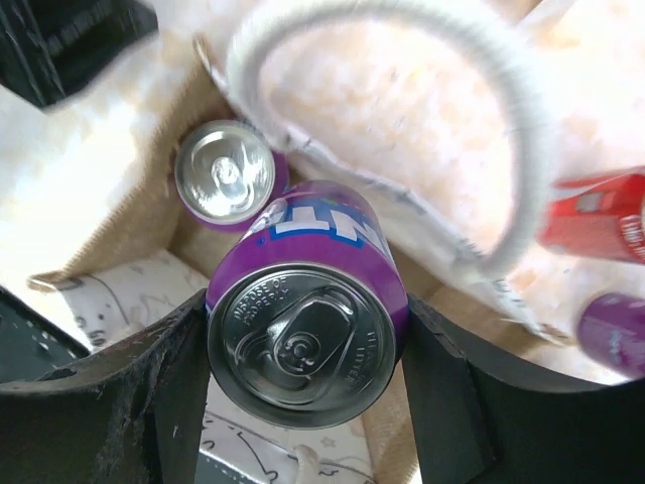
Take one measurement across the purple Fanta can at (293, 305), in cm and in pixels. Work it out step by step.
Real span ≈ 5.9 cm
Edges: (207, 305), (407, 305)
Apparent span = 407 - 207 = 200 px
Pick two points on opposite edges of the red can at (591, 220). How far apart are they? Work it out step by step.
Real span ≈ 5.7 cm
Edges: (591, 175), (591, 256)
Apparent span = 256 - 175 = 81 px
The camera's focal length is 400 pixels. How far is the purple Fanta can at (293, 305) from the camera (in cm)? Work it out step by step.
Distance from the camera = focal length × real span / apparent span = 400 × 5.9 / 200 = 11.8 cm
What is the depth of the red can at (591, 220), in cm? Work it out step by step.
Distance from the camera = focal length × real span / apparent span = 400 × 5.7 / 81 = 28.1 cm
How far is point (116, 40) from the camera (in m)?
0.196
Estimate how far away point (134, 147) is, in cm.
32.1
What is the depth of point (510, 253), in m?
0.143
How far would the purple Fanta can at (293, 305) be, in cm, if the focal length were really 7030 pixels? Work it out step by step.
Distance from the camera = focal length × real span / apparent span = 7030 × 5.9 / 200 = 207.4 cm
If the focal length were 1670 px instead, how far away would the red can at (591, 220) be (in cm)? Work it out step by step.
Distance from the camera = focal length × real span / apparent span = 1670 × 5.7 / 81 = 117.5 cm
